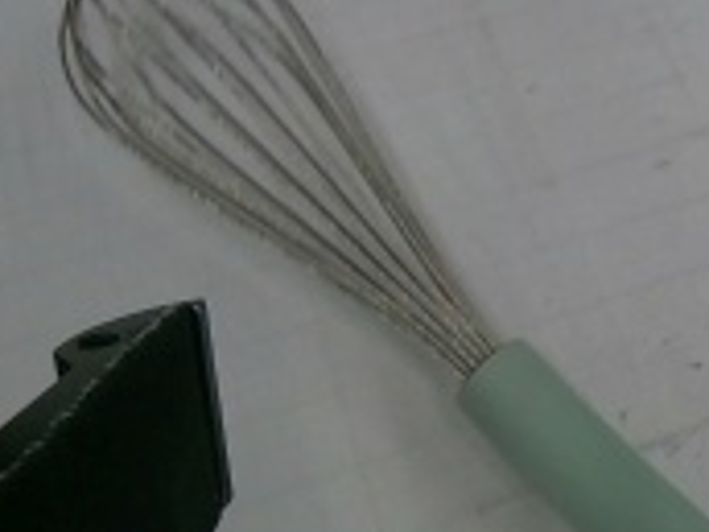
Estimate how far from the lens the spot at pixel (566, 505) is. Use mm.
189 millimeters.
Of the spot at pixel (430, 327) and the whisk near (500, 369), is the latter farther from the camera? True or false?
False.
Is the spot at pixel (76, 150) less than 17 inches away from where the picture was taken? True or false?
True.
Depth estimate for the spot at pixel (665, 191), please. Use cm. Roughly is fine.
24 centimeters.
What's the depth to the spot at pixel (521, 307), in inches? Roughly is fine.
9 inches.
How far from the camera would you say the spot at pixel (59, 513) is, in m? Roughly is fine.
0.07 meters.
